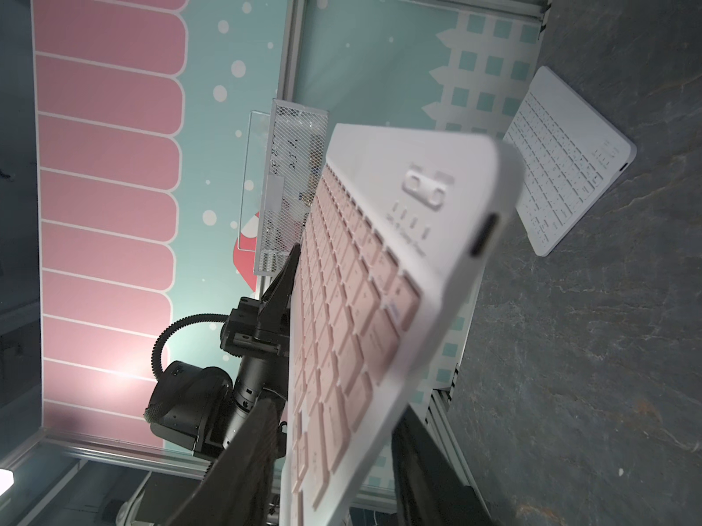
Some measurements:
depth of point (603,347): 30.9 cm
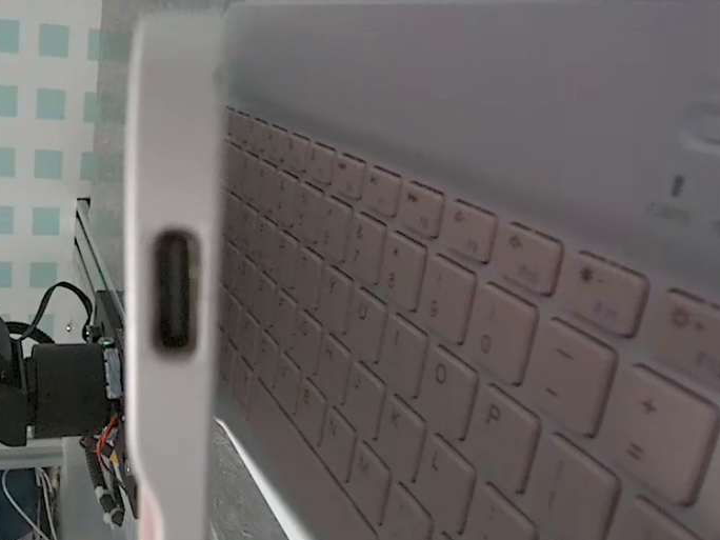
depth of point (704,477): 11.8 cm
